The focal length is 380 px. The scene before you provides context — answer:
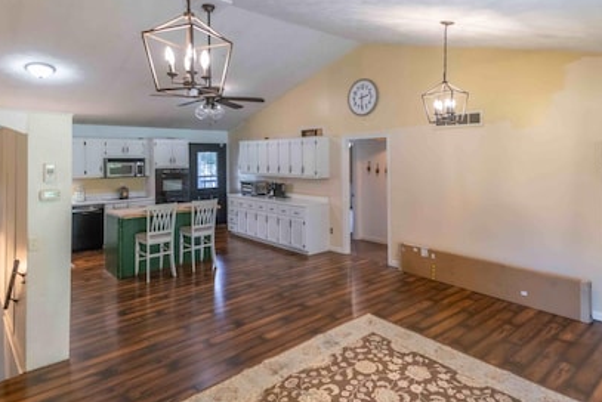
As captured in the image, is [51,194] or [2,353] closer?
[51,194]

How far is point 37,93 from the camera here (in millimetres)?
5619

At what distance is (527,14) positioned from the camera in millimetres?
2576

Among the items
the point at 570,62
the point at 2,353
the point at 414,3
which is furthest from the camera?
the point at 2,353

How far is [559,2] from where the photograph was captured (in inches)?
86.4

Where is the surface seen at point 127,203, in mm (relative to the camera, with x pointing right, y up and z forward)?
(-3570, 1, 7789)

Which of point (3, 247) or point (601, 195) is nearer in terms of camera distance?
point (601, 195)

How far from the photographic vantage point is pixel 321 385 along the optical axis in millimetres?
3035

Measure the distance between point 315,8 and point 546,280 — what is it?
12.6ft

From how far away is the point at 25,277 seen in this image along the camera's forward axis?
3.28 m

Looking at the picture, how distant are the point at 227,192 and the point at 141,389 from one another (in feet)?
22.2

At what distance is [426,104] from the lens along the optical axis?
5.34 m

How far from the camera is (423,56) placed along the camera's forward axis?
5.25 meters

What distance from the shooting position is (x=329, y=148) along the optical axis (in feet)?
22.1

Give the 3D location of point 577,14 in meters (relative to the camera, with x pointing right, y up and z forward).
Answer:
(1.81, 1.23, 2.36)

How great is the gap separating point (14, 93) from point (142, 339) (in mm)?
4448

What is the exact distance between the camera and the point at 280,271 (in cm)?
581

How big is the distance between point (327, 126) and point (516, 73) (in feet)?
10.5

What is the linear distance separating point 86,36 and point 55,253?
2.77 meters

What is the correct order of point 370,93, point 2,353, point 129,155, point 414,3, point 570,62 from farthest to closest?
point 129,155
point 370,93
point 2,353
point 570,62
point 414,3

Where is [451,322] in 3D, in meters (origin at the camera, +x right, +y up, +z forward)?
(1.56, -1.23, 4.10)

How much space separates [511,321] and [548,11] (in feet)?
10.1
